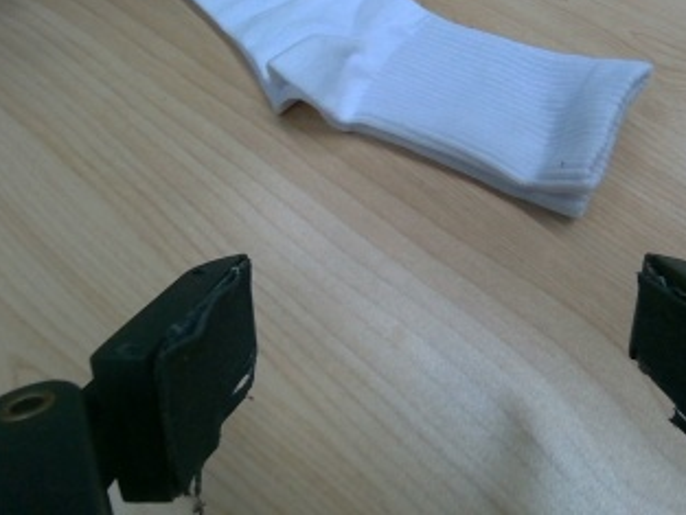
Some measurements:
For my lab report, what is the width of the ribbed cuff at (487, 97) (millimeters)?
around 98mm
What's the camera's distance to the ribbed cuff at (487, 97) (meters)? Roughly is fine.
around 0.20m
